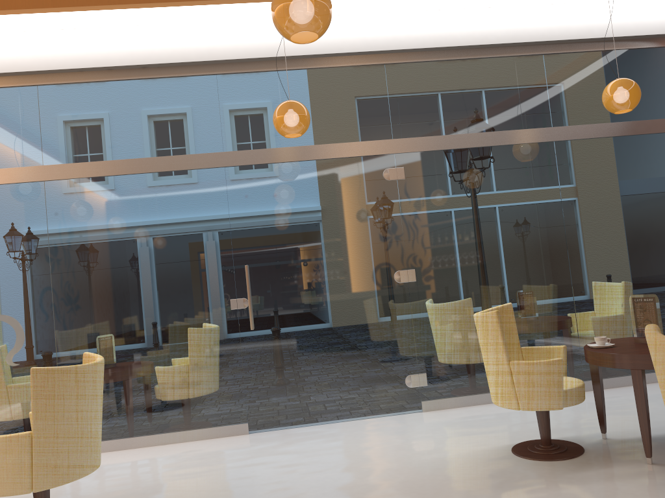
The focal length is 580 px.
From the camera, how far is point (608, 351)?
3.79 meters

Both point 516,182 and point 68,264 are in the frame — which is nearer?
point 68,264

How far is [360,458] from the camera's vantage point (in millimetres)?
4231

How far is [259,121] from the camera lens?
5507 millimetres

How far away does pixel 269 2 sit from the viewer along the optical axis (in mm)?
5186

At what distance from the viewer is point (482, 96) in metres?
5.75

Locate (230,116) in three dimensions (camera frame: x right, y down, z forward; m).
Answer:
(-0.97, -1.26, 5.48)

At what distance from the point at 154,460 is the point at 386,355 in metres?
2.24

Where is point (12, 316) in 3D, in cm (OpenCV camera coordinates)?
(-287, 60, 517)

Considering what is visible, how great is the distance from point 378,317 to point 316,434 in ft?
3.99

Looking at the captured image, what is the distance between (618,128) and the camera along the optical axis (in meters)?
5.85

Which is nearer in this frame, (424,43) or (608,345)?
(608,345)

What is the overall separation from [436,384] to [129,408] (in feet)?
9.33

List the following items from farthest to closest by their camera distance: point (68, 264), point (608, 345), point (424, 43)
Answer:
point (424, 43)
point (68, 264)
point (608, 345)

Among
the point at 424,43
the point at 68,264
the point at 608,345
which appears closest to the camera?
the point at 608,345

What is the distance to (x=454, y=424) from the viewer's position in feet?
16.1

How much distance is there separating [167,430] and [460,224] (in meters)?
3.36

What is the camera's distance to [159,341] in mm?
5276

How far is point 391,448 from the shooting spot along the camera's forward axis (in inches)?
174

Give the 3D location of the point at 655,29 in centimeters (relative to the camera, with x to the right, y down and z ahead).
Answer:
(330, -225, 589)

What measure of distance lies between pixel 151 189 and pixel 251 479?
2.78 m

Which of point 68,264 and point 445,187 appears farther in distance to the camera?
point 445,187

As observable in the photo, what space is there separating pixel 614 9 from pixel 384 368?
4305 millimetres
